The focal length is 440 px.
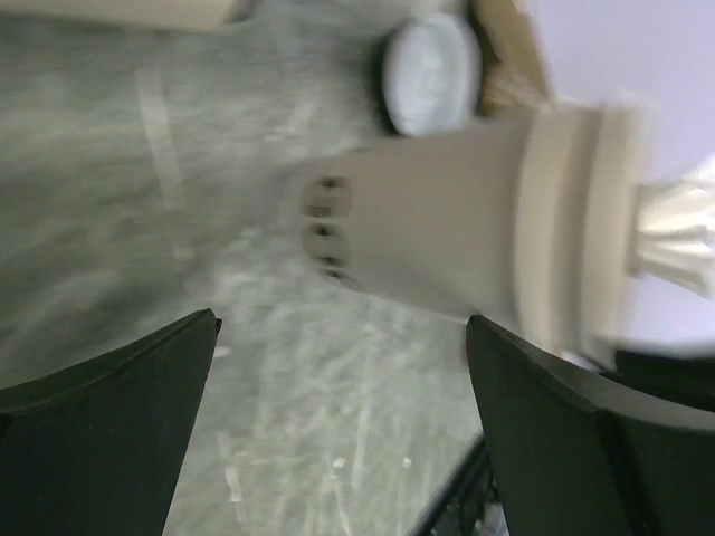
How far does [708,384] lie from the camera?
11.1 centimetres

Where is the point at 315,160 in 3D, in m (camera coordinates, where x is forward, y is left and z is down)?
(0.277, 0.026, -0.070)

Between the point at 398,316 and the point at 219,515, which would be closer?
the point at 219,515

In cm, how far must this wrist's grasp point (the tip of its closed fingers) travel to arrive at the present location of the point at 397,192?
5.0

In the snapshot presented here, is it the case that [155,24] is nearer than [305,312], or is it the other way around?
[155,24]

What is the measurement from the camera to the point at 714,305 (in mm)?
625

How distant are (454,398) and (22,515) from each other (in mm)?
448

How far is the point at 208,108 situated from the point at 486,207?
15.2 cm

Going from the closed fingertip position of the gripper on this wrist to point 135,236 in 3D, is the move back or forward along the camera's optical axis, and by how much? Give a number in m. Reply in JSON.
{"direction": "forward", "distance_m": 0.040}

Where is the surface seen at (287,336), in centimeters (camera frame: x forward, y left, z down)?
(26.7, 4.2, 4.0)

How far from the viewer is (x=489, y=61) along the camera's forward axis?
408 mm

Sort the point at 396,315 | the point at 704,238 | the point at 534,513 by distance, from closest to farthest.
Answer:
the point at 534,513 → the point at 396,315 → the point at 704,238

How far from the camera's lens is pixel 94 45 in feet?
0.561

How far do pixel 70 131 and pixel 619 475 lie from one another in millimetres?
199

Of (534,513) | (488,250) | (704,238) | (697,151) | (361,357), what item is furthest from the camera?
(697,151)

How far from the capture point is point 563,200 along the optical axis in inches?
4.60

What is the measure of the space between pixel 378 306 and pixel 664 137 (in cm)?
53.4

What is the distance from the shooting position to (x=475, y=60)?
0.421 meters

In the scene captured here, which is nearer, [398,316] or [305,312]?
[305,312]

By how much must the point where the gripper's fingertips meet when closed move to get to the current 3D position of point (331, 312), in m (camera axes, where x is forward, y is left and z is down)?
(0.149, 0.011, 0.010)

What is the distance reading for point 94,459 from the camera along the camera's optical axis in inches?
3.24

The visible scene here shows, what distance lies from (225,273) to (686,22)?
0.678 meters

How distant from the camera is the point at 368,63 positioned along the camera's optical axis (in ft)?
1.035

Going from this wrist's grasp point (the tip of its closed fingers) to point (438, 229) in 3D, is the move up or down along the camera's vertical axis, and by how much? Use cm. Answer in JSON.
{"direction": "up", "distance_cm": 3.1}

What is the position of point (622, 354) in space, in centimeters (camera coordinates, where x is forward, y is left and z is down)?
(12.4, -7.7, 2.4)

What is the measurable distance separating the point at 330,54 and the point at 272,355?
19.5 cm

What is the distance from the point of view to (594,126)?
0.118m
